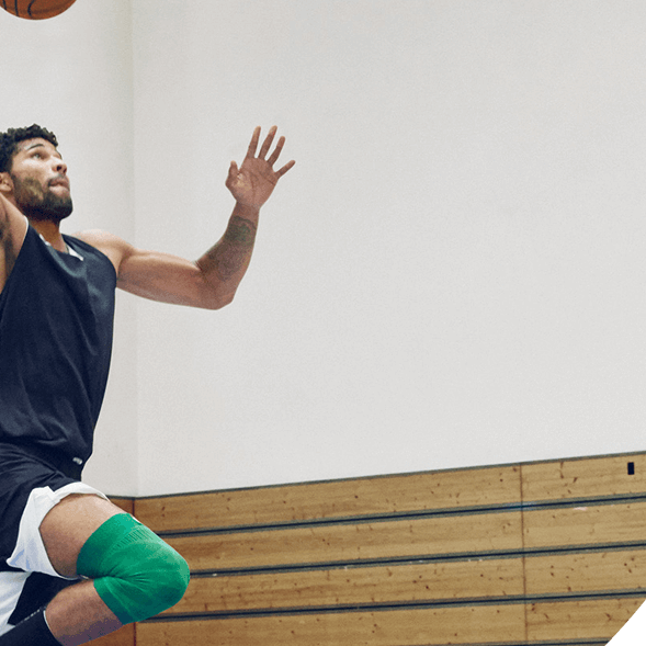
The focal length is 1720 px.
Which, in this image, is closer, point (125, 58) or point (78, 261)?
point (78, 261)

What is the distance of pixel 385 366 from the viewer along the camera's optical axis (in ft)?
24.5

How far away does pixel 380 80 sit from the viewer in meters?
7.55

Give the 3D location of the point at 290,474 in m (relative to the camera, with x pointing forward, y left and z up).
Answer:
(7.65, 0.15, -0.67)

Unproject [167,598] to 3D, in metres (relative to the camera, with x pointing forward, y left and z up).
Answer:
(6.09, 0.55, -0.97)

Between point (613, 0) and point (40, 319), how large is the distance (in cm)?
267

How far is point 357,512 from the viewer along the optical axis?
7481mm

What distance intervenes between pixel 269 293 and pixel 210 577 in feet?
4.26

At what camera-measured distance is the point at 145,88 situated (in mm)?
8015

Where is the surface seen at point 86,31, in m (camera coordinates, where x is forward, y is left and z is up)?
(7.85, 1.09, 1.35)

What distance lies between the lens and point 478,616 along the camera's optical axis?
7147mm

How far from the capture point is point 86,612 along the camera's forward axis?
19.8 ft

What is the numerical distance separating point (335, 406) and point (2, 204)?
194cm

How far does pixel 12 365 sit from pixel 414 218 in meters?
1.97

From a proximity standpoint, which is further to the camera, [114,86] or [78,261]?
[114,86]

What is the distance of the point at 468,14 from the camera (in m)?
7.40

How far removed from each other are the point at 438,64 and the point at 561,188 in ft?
2.60

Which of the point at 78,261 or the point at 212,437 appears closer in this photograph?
the point at 78,261

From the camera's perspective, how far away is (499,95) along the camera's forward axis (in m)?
7.31

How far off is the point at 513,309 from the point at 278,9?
177 centimetres

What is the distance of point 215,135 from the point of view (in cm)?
785
